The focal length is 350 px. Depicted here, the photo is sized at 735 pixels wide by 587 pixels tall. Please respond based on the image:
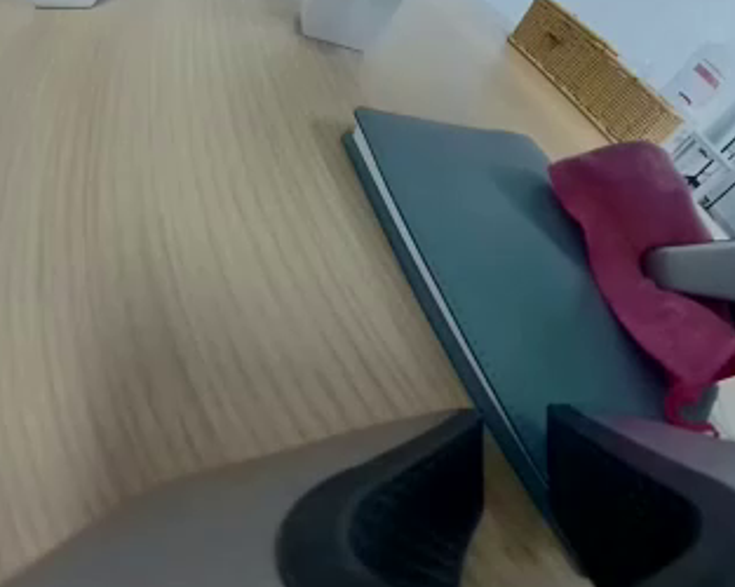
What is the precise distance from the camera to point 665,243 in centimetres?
14.4

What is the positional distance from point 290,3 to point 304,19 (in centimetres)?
6.6

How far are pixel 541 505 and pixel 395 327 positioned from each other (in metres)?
0.082

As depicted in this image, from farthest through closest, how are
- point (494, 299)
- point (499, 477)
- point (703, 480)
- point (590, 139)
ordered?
point (590, 139) → point (494, 299) → point (499, 477) → point (703, 480)

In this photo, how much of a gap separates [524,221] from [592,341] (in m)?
0.074

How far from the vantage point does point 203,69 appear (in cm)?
17.0

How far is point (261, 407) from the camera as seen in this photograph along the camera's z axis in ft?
0.348

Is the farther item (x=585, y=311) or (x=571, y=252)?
(x=571, y=252)

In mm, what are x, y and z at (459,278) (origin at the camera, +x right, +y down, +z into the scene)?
(36, -6, 139)

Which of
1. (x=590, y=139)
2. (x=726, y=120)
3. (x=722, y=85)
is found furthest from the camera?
(x=726, y=120)

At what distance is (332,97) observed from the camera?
19.4cm

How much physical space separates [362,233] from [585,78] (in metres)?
0.459

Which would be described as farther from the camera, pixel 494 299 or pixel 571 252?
pixel 571 252

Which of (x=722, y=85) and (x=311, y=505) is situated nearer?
(x=311, y=505)

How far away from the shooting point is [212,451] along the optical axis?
0.316 ft

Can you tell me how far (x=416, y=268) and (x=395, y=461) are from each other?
3.01 inches

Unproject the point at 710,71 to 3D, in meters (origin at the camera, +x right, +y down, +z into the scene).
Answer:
(1.883, -1.278, 1.111)

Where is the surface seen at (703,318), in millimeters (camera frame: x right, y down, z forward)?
(149, 19, 114)

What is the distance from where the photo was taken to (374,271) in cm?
14.2

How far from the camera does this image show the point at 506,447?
0.115 metres

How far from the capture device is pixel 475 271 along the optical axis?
144mm

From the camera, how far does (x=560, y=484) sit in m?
0.093

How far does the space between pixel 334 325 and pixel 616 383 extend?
0.122 m
